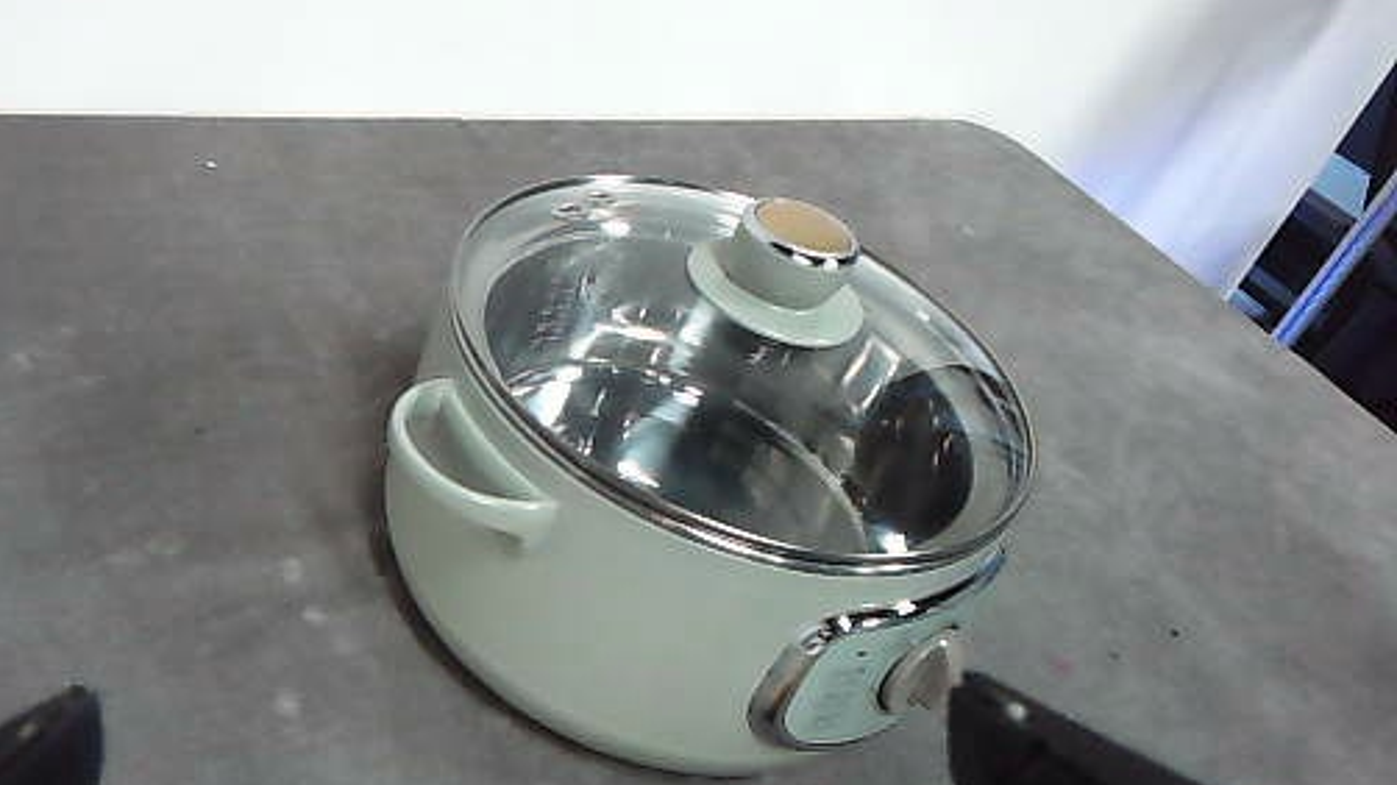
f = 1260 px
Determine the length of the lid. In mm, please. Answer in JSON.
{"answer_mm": 236}
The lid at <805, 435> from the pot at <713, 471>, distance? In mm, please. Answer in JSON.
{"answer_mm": 49}
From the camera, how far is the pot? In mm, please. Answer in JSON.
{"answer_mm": 590}
